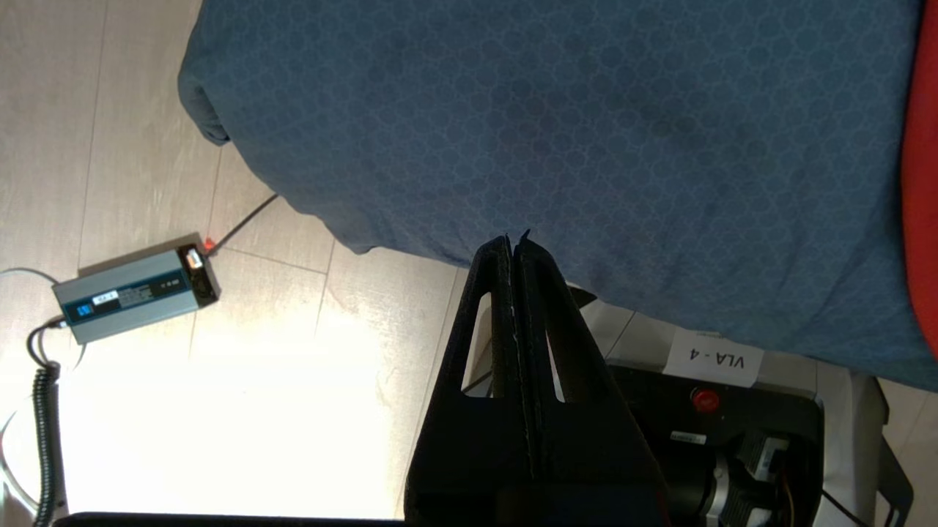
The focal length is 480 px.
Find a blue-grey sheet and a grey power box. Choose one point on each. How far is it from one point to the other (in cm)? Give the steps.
Blue-grey sheet: pixel (665, 130), depth ≈ 16.8 cm
Grey power box: pixel (144, 291), depth ≈ 72.6 cm
Difference in the image plane ≈ 57.2 cm
Depth difference = 72.6 − 16.8 = 55.8 cm
Distance = √(difference in the image plane² + depth difference²) = √(57.2² + 55.8²) = 79.9 cm
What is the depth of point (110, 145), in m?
0.708
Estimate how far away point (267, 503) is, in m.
0.847
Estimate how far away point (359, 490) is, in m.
0.838
